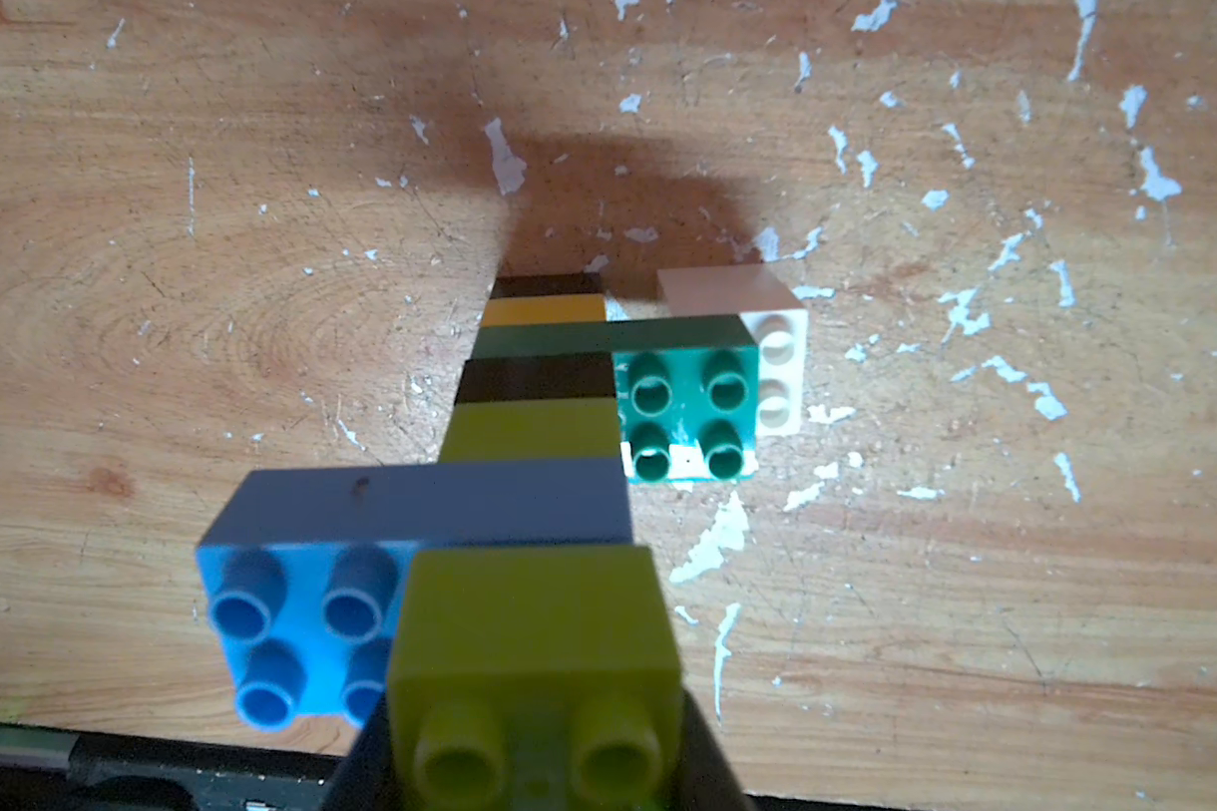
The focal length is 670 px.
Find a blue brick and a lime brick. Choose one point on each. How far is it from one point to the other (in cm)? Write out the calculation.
Blue brick: at (307, 548), depth ≈ 8.1 cm
Lime brick: at (533, 685), depth ≈ 6.2 cm
Gap across the image ≈ 2.8 cm
Depth gap = 8.1 - 6.2 = 1.9 cm
Straight-line distance = √(gap across the image² + depth gap²) = √(2.8² + 1.9²) = 3.4 cm
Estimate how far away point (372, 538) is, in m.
0.08
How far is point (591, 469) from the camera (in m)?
0.09
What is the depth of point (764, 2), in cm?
17.1
